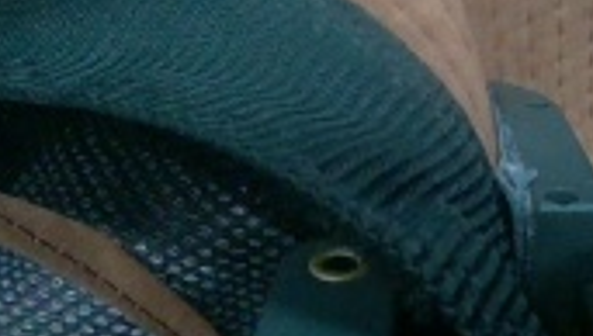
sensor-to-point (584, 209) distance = 8 centimetres
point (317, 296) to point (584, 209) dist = 3 centimetres
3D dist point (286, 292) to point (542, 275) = 3 centimetres
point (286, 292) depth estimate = 7 centimetres
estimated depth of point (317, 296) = 7 centimetres
